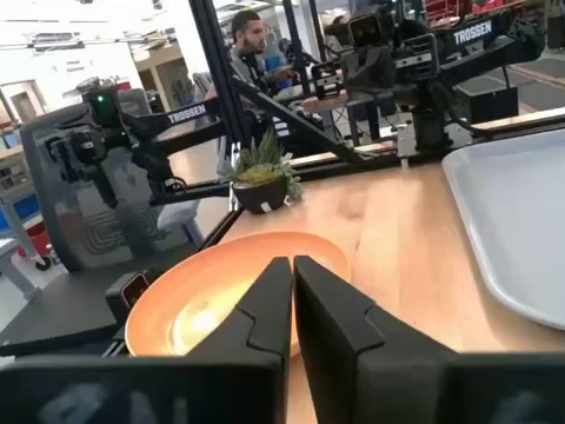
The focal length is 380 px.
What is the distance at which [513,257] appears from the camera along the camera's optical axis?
1.269 ft

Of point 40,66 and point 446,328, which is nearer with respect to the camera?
point 446,328

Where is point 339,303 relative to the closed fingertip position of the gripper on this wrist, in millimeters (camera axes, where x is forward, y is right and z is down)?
(-33, 7, -1)

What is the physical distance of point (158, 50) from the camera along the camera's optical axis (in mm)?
5205

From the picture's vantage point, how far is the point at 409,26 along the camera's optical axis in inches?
22.69

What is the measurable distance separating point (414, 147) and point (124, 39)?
18.740ft

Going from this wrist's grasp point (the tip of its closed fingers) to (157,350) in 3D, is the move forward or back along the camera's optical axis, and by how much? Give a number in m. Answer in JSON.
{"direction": "forward", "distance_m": 0.264}

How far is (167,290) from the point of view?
456 millimetres

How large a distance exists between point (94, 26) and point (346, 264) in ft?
20.11

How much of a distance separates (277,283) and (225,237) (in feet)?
1.82

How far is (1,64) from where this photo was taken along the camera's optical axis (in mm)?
4686

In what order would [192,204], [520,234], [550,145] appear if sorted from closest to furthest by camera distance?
[520,234] → [550,145] → [192,204]

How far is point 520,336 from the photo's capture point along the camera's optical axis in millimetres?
298

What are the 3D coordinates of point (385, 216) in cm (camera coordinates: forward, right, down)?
(54.4, 14.3, 0.6)

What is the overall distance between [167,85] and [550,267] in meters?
5.47

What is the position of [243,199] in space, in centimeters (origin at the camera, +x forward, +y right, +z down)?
(68.3, -7.2, -2.2)

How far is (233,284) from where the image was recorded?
0.48 meters

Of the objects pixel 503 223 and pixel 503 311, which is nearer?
pixel 503 311

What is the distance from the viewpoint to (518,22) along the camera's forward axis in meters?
0.70

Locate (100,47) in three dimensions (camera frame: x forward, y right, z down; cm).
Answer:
(526.7, -260.2, -234.6)

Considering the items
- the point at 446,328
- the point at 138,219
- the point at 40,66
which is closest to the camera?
the point at 446,328

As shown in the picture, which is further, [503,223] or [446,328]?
[503,223]

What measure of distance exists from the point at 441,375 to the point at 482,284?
1.201ft

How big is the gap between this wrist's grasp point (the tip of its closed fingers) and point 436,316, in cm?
27.4

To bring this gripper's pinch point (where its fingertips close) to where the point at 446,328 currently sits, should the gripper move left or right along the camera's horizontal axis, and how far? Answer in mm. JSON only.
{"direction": "right", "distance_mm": 132}

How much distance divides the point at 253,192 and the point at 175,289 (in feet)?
0.82

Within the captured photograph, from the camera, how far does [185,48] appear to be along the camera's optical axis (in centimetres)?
522.4
